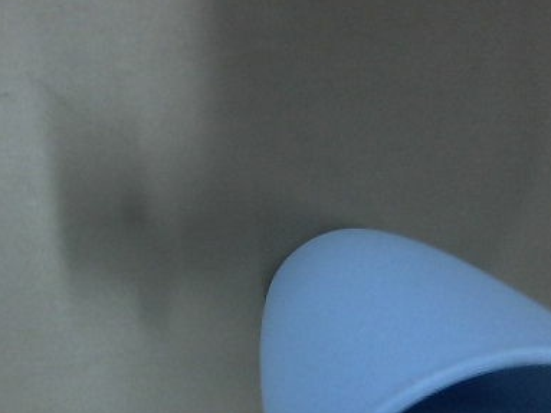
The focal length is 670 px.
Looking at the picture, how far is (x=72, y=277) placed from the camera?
0.204 m

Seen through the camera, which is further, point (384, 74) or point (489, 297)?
point (384, 74)

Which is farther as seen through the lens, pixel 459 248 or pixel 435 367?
pixel 459 248

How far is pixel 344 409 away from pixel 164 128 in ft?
0.350

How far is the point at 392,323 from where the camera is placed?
0.452ft

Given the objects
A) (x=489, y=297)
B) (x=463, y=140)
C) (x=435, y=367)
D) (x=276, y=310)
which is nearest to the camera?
(x=435, y=367)

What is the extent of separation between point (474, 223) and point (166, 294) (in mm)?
102

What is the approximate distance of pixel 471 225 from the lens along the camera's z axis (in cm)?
22.4

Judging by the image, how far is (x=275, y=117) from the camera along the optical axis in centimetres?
20.2

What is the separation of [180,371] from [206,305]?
26 mm

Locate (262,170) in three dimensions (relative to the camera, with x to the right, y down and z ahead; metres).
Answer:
(-0.004, -0.011, 0.206)

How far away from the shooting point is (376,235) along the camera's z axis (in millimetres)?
210

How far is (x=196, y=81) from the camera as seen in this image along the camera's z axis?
7.64 inches

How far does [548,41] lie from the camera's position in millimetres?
210

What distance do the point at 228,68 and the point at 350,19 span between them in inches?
1.49

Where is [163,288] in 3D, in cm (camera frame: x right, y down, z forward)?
(-3.6, 2.6, 21.1)

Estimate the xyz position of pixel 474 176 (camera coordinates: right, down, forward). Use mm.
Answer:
(62, -9, 219)

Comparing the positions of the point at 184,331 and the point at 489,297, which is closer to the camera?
the point at 489,297

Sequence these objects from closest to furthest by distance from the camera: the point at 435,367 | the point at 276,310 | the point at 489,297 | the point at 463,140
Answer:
the point at 435,367 → the point at 489,297 → the point at 276,310 → the point at 463,140

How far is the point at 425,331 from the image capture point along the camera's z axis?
0.130 m

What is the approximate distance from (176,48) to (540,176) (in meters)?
0.122

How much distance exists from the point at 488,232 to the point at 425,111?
4.7 cm

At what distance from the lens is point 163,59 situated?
7.51 inches
